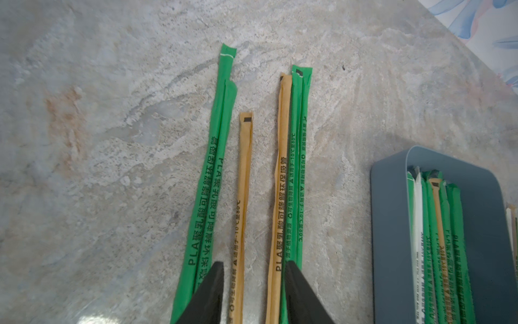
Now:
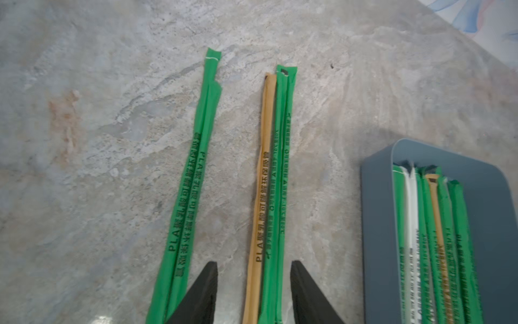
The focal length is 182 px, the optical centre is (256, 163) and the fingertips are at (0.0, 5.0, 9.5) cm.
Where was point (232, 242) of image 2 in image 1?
[251, 252]
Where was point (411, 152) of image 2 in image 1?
[418, 158]
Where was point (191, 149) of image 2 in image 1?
[208, 155]
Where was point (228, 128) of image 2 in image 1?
[244, 132]
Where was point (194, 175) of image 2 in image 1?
[212, 184]
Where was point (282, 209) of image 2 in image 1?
[300, 216]
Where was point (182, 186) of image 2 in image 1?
[200, 195]
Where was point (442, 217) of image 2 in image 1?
[443, 219]
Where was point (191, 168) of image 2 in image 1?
[209, 175]
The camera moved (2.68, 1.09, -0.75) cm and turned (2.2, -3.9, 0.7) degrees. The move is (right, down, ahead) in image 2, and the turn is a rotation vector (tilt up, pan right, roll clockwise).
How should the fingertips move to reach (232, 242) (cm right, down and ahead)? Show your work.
In image 1: (251, 252)
Lens distortion: small
Without the rotation = (251, 252) rotated by (-2.2, 3.9, -0.7) degrees = (265, 261)
Disparity in x = 265 - 232 = 33 px
Pixels from centre = 265 - 256 = 9 px
Depth = (focal length * move right - pixels from centre * move ahead) / disparity = (182 * 2.68 - 9 * (-0.75)) / 33 = (487.76 - (-6.75)) / 33 = 494.51 / 33 = 15.0 cm
Right of the camera: about -2.0 cm
Down from the camera: about 6.1 cm
Offset = (right, down, depth) - fingertips = (-2.0, 6.1, 15.0) - (0.0, 5.0, 9.5) = (-2.0, 1.1, 5.5) cm
If I closed now, would that point be between the fingertips? no
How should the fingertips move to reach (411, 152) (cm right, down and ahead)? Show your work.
In image 1: (418, 158)
Lens distortion: small
Without the rotation = (418, 158) rotated by (-2.2, 3.9, -0.7) degrees = (442, 163)
Disparity in x = 442 - 411 = 31 px
Pixels from centre = 442 - 256 = 186 px
Depth = (focal length * move right - pixels from centre * move ahead) / disparity = (182 * 2.68 - 186 * (-0.75)) / 31 = (487.76 - (-139.5)) / 31 = 627.26 / 31 = 20.2 cm
Right of the camera = (x - centre x) * depth / focal length = (411 - 256) * 20.2 / 182 = 17.2 cm
Down from the camera = (y - centre y) * depth / focal length = (152 - 163) * 20.2 / 182 = -1.2 cm
Offset = (right, down, depth) - fingertips = (17.2, -1.2, 20.2) - (0.0, 5.0, 9.5) = (17.2, -6.2, 10.7) cm
If I closed now, would that point be between the fingertips? no
